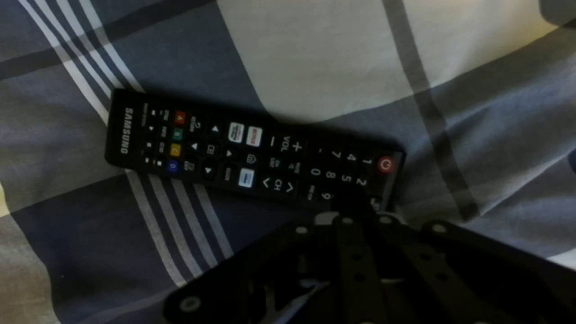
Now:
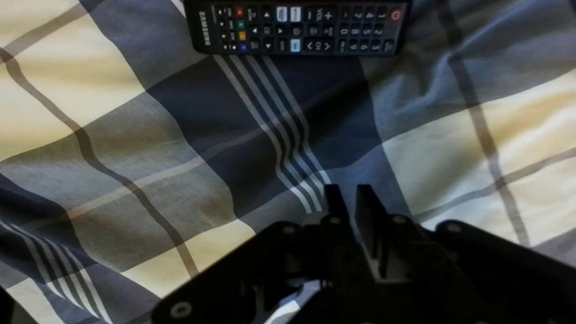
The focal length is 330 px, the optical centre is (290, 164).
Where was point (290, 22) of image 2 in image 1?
[245, 145]
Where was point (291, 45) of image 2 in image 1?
[241, 176]
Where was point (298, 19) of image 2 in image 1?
[256, 143]
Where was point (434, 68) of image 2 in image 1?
hidden
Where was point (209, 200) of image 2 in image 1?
out of view
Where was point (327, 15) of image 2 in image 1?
[296, 146]
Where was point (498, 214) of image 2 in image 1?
out of view
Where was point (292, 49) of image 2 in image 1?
[241, 182]
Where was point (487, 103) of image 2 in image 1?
hidden
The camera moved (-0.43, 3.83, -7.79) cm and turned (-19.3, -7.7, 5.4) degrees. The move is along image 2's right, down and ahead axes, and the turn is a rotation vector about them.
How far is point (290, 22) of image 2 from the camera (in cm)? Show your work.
In image 1: (245, 145)
Lens distortion: small
Without the rotation = (245, 145) rotated by (19.3, 7.7, -5.4) degrees = (281, 30)
Parallax in x = 281 - 290 = -9 px, too small to triangulate
Estimated depth: about 24.6 cm
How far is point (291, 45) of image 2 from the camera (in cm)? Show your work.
In image 1: (241, 176)
Lens distortion: small
Without the rotation = (241, 176) rotated by (19.3, 7.7, -5.4) degrees = (281, 65)
Parallax in y = 65 - 45 = 20 px
Pixels from centre = 65 - 164 = -99 px
Depth = (focal length * move down - pixels from centre * move ahead) / parallax = (330 * 3.83 - (-99) * (-7.79)) / 20 = (1263.9 - 771.21) / 20 = 492.69 / 20 = 24.6 cm
